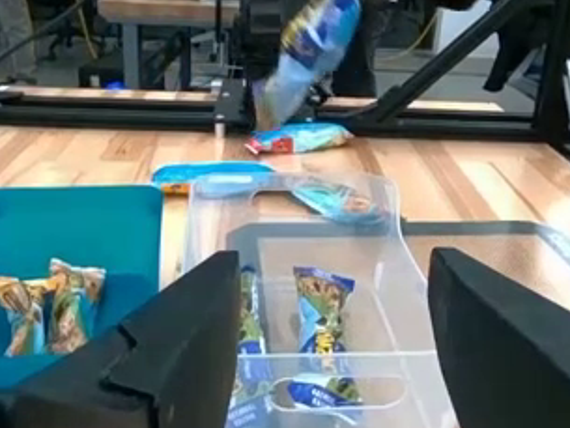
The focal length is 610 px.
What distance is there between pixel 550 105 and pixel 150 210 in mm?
553

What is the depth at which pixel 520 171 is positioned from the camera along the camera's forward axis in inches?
26.62

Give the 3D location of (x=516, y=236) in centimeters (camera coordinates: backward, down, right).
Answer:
(-53.1, 1.9, 20.3)

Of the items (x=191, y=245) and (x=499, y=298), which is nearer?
(x=499, y=298)

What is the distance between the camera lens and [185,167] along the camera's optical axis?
0.59 m

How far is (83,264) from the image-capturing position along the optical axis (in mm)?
436

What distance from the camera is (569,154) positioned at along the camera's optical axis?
0.74m

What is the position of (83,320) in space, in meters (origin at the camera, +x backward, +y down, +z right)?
(-0.365, 0.063, -0.120)

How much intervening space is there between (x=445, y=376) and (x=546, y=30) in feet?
2.44

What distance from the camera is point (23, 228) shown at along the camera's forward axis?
421 mm

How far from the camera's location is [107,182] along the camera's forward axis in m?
0.60

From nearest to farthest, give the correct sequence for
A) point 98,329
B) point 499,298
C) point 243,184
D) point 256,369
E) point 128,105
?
point 499,298
point 256,369
point 98,329
point 243,184
point 128,105

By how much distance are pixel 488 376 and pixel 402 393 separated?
0.20m

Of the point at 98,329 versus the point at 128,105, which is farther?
the point at 128,105

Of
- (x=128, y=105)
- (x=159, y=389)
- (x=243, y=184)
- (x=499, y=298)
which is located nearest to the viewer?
(x=159, y=389)

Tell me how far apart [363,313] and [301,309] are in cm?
5.6

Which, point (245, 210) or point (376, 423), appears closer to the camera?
point (376, 423)

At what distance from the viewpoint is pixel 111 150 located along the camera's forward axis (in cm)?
68.4

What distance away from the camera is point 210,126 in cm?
75.8

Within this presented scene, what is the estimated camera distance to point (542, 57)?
74.3 centimetres

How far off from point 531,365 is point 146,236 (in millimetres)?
384

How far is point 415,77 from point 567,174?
208 millimetres

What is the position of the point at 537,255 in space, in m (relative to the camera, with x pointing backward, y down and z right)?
(-0.502, 0.033, 0.208)
